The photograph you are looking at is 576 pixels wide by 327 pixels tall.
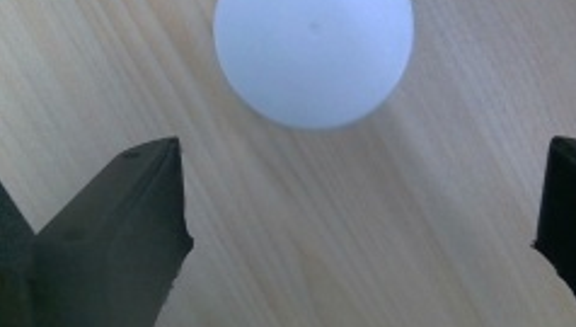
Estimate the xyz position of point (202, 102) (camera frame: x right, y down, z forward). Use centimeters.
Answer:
(-2.6, -1.9, 16.2)

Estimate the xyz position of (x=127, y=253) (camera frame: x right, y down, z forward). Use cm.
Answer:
(-2.2, 1.2, 7.5)

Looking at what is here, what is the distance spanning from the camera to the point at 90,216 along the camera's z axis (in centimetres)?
7.3

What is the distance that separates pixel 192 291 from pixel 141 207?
0.10 meters

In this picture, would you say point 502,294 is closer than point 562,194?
No

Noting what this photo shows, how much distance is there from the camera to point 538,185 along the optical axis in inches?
6.50

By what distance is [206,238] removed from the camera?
0.17 metres

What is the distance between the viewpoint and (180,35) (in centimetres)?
15.8

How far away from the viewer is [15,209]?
241mm

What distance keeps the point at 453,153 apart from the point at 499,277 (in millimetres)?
44

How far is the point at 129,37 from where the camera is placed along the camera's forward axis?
158 mm

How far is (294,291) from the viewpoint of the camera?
0.566ft

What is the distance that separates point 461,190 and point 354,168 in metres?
0.04

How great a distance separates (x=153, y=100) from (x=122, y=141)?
16 mm

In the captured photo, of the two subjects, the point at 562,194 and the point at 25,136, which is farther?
the point at 25,136

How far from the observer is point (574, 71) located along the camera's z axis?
15.8 centimetres

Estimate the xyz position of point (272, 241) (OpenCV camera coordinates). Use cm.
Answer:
(-0.5, 2.4, 17.0)

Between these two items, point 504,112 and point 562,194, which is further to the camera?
point 504,112

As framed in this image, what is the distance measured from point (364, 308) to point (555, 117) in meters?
0.09

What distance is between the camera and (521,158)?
0.537 feet

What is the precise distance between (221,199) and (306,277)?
0.04 metres
